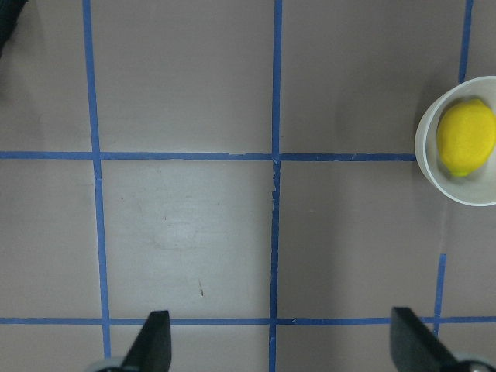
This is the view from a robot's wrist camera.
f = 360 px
Question: offset fingertips→the bowl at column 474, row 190, gripper frame, all three axes
Answer: Approximately 274 millimetres right, 20 millimetres up and 307 millimetres forward.

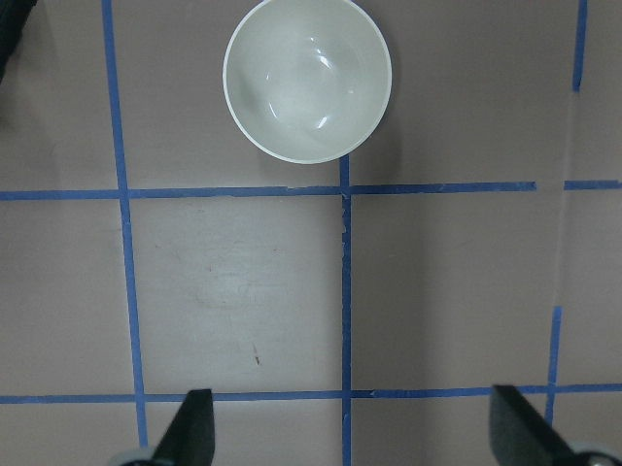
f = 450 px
Question: offset fingertips→the bowl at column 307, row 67, gripper frame, all three axes
Answer: Approximately 21 millimetres left, 195 millimetres up and 329 millimetres forward.

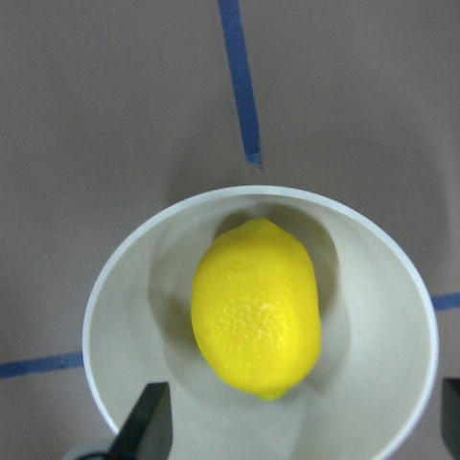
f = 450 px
Question: offset fingertips→the bowl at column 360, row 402, gripper frame, all three axes
Answer: Approximately 34 millimetres right, 38 millimetres down and 65 millimetres forward.

